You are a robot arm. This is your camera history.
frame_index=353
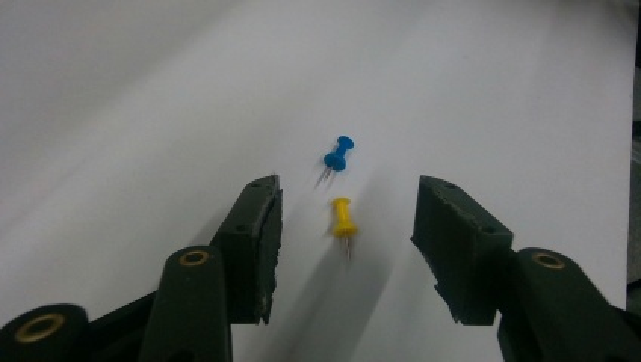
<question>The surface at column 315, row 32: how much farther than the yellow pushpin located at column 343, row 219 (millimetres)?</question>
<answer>46 mm</answer>
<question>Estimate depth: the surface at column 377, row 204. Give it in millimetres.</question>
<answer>127 mm</answer>
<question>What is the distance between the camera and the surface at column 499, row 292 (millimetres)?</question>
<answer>69 mm</answer>
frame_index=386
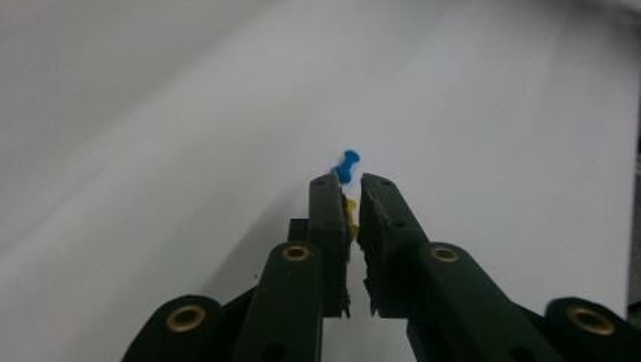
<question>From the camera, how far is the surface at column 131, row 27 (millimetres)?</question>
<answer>156 mm</answer>
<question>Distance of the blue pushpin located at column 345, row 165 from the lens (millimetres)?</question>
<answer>136 mm</answer>
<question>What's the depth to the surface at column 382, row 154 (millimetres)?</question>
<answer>146 mm</answer>
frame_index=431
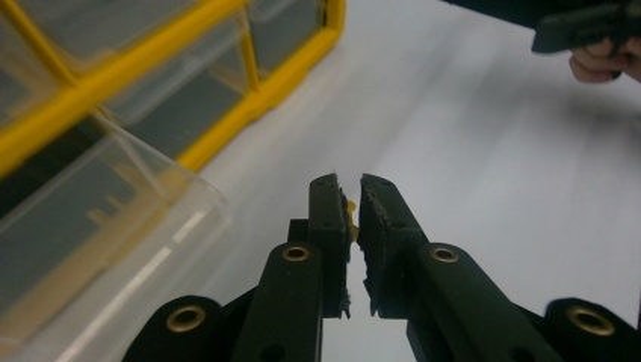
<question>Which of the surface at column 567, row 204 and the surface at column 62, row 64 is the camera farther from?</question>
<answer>the surface at column 567, row 204</answer>
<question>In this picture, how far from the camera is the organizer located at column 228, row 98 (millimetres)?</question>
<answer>277 mm</answer>
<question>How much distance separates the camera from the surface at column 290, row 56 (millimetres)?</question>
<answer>325 mm</answer>
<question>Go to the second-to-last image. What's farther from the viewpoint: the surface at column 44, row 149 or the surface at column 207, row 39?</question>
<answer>the surface at column 207, row 39</answer>
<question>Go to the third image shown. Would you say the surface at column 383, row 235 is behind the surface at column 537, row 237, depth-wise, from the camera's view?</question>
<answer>nope</answer>
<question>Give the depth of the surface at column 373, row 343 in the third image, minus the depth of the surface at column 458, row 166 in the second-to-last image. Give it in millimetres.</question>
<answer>61 mm</answer>
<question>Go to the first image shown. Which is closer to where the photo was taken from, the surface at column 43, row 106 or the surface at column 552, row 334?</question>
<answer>the surface at column 552, row 334</answer>
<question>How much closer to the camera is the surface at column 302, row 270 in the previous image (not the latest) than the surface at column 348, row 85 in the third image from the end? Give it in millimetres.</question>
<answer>86 mm</answer>
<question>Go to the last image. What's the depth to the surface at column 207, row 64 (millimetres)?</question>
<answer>238 mm</answer>
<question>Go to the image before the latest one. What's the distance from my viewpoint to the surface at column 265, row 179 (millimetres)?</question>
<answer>130 mm</answer>
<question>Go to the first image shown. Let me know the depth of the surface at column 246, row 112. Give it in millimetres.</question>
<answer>136 mm</answer>
